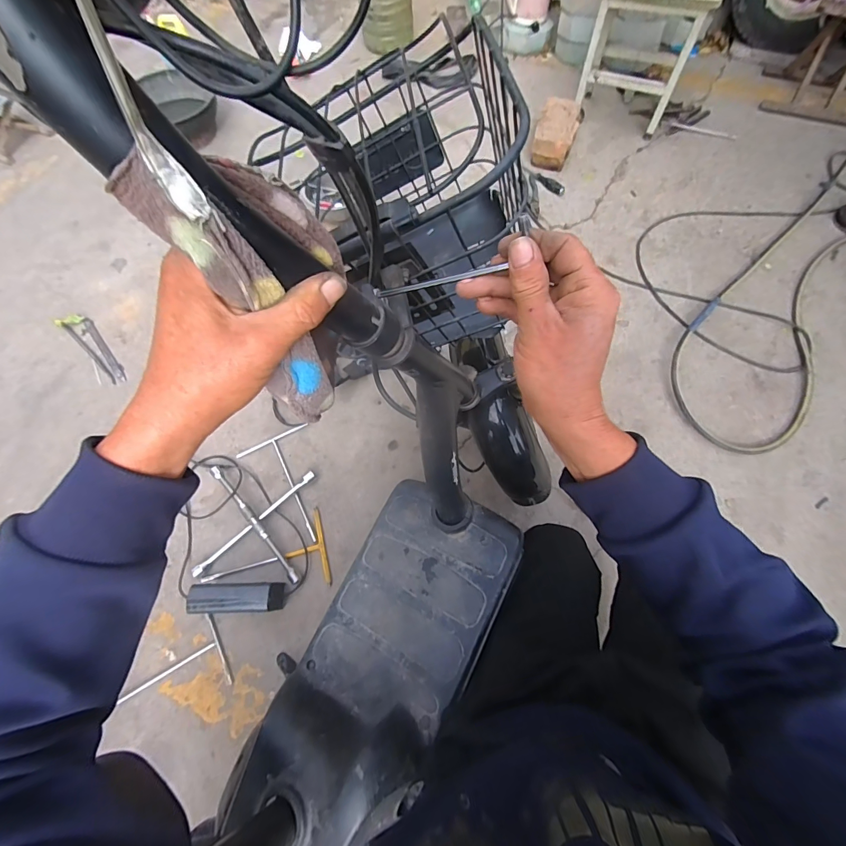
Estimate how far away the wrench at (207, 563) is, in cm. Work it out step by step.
Edges: (194, 578), (315, 476)
Actual size across the line of sight ≈ 37.7 cm
Apparent size = sqrt((315 - 194)^2 + (578 - 476)^2) = 158 px
Focal length ≈ 390 px
Distance = focal length * actual size / apparent size = 390 * 37.7 / 158 = 93.1 cm
